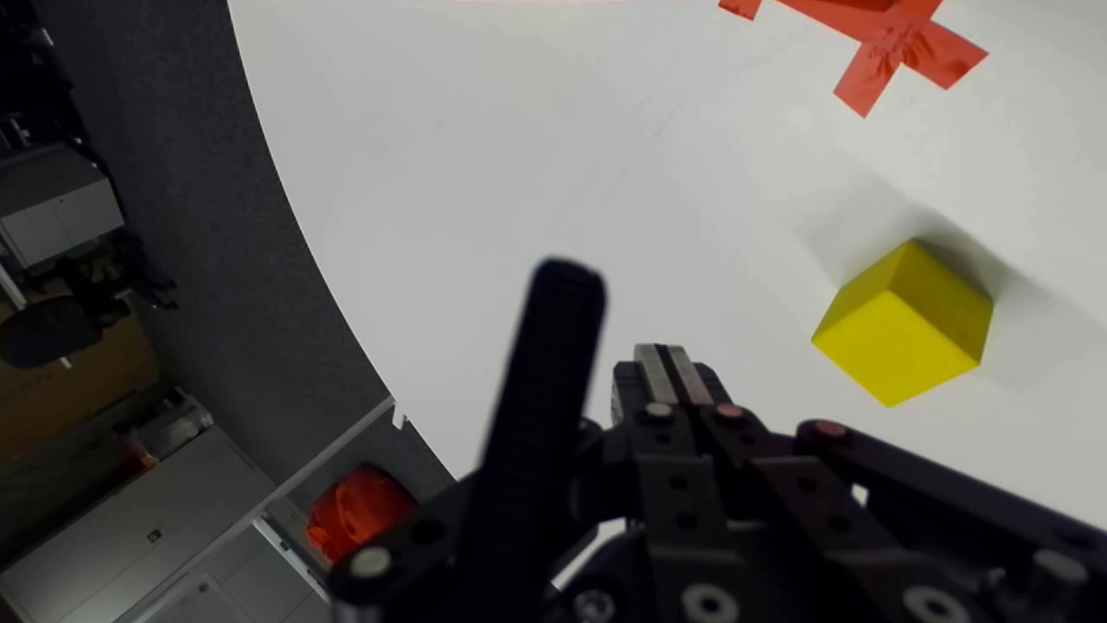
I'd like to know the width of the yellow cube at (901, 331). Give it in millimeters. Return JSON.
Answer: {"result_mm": 64}
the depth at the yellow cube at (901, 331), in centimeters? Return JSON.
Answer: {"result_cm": 26.1}
